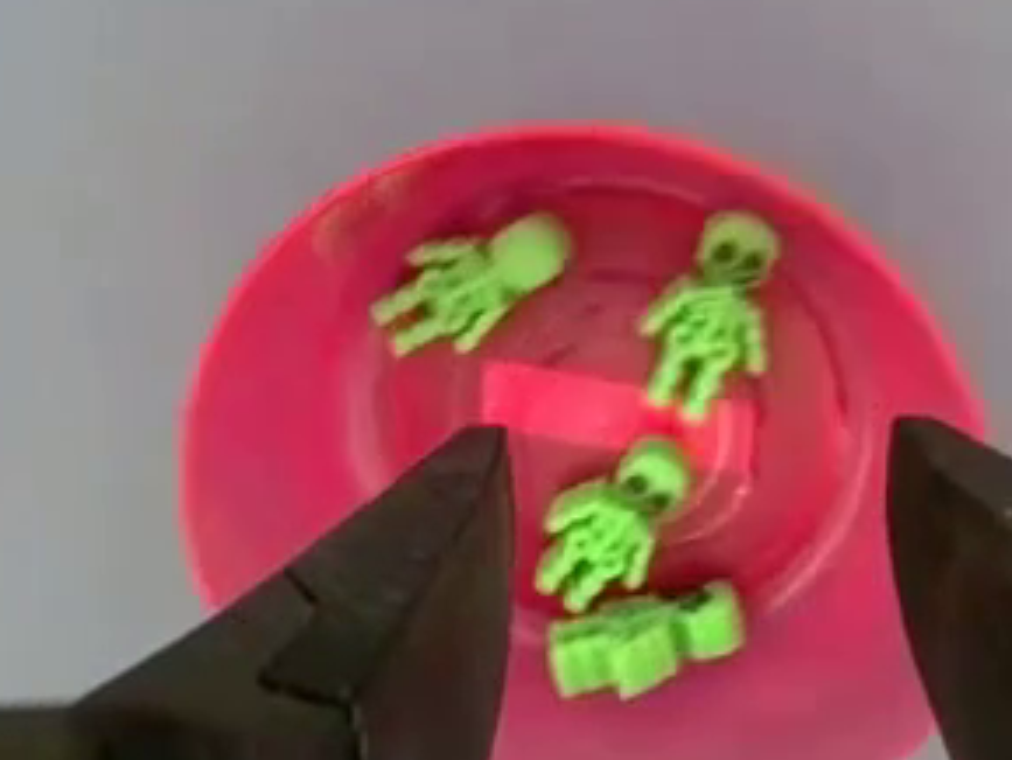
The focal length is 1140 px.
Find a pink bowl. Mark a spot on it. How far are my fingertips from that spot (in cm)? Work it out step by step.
Where the fingertips would meet: pixel (694, 490), depth ≈ 10.9 cm
Pink bowl: pixel (260, 372), depth ≈ 17.8 cm
Forward = object depth - fingertip depth = 17.8 - 10.9 = 6.9 cm
Right of the fingertips ≈ -6.1 cm
Down from the fingertips ≈ -0.7 cm
Total distance = √(forward² + right² + down²) = √(6.9² + (-6.1)² + (-0.7)²) = 9.2 cm
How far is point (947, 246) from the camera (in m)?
0.187
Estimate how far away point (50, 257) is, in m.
0.212
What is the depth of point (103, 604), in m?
0.232
